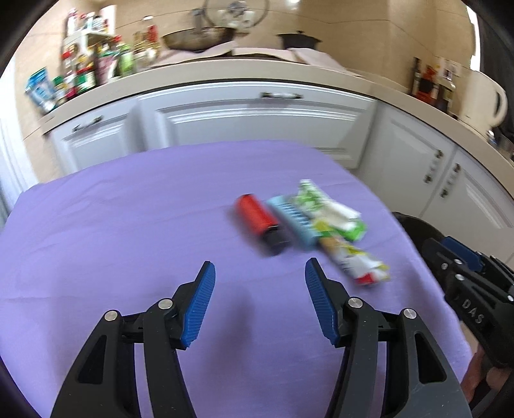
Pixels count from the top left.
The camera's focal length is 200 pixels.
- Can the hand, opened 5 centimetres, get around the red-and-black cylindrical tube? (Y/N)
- Y.
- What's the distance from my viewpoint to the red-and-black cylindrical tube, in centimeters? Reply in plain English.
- The red-and-black cylindrical tube lies at roughly 19 centimetres from the camera.
